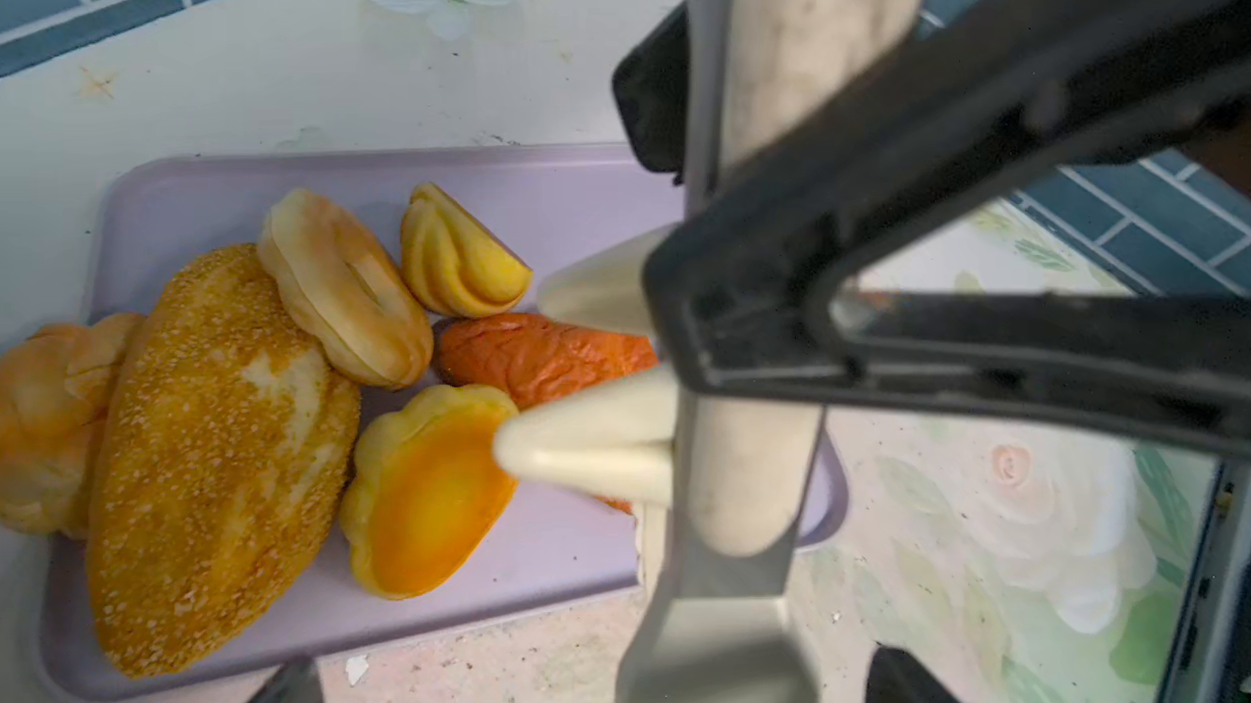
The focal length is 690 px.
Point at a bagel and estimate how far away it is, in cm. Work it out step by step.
Pixel: (344, 306)
Endpoints: (302, 329), (390, 258)
Span in pixels = sqrt((390 - 302)^2 + (329 - 258)^2) = 113 px
Physical span: about 5.4 cm
Distance = focal length * physical span / span in pixels = 690 * 5.4 / 113 = 33.0 cm
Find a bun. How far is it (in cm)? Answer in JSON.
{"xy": [30, 423], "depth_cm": 26.7}
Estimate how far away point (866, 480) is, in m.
0.398
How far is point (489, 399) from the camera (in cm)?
30.7
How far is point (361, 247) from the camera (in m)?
0.327
